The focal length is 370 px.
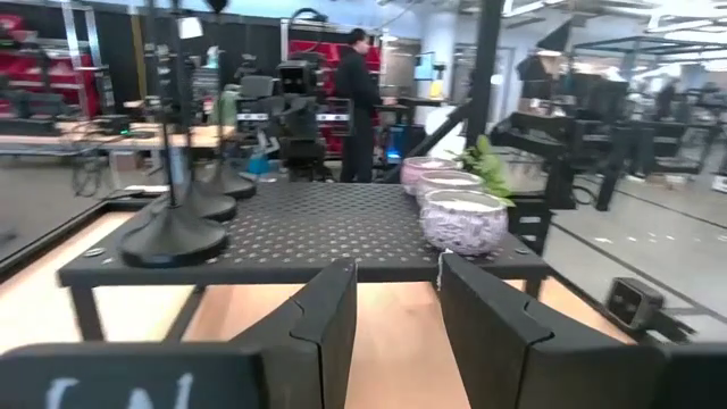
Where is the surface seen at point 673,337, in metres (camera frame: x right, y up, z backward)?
(0.321, -0.136, -0.381)

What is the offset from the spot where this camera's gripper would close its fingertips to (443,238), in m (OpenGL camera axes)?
(0.046, -0.003, -0.157)

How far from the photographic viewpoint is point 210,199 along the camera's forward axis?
0.32 metres

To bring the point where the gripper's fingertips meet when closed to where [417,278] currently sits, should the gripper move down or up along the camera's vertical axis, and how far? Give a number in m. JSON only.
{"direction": "down", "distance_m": 0.030}

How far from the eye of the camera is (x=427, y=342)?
1.235 feet

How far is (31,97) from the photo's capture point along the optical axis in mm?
1919

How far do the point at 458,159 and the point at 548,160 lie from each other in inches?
15.40

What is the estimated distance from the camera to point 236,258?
0.25m

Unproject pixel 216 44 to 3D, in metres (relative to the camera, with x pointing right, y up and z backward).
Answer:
(-1.522, 1.652, -3.700)

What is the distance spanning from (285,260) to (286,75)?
41.0cm

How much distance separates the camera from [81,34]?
11.200ft

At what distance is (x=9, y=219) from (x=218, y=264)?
3.16 m

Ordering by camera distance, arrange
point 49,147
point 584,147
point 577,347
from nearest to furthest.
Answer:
point 577,347 < point 584,147 < point 49,147

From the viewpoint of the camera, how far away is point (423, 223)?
0.937 ft

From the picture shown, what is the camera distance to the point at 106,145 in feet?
5.77

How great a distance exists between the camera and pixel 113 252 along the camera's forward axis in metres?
0.24

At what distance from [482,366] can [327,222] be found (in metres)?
0.25

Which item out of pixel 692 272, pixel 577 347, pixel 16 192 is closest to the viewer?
pixel 577 347

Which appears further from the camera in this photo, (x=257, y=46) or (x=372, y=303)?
(x=257, y=46)

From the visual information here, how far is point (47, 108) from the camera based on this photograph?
1.96 metres

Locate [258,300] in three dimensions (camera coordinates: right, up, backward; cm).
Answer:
(-12.5, -10.7, -42.6)

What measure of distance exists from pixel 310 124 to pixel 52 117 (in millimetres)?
2127

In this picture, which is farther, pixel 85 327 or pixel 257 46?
pixel 257 46

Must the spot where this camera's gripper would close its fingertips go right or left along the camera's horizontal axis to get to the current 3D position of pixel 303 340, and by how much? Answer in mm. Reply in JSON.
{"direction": "left", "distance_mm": 20}

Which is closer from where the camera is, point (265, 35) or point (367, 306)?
point (367, 306)

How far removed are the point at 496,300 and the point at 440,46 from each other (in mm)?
4516

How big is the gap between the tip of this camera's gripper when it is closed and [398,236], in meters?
0.19
